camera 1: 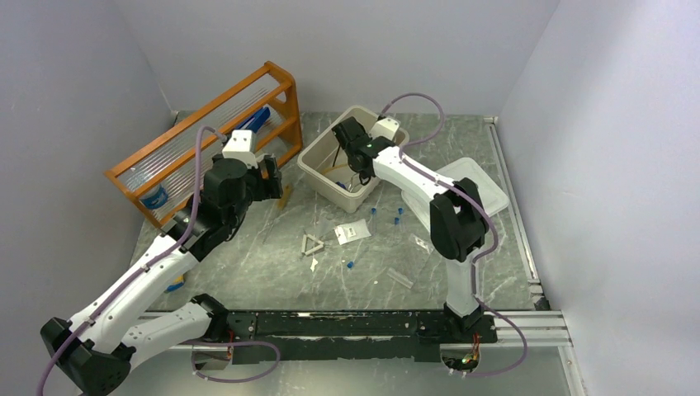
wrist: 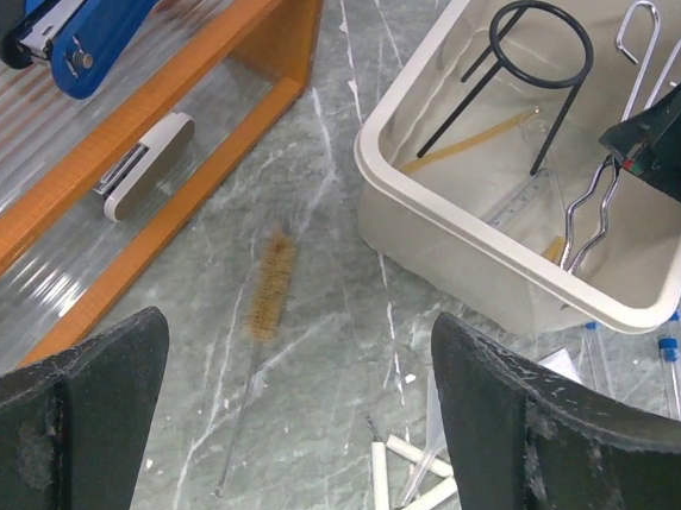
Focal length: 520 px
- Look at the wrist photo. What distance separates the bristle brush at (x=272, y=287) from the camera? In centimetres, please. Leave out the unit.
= 42.1
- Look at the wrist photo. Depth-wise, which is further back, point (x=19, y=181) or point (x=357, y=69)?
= point (x=357, y=69)
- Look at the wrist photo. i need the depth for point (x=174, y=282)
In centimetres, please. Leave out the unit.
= 40.8
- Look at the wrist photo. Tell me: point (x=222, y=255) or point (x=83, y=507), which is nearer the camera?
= point (x=83, y=507)
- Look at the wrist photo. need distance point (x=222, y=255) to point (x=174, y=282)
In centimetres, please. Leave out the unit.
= 4.4
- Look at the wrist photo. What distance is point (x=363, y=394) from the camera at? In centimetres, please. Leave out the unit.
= 40.2
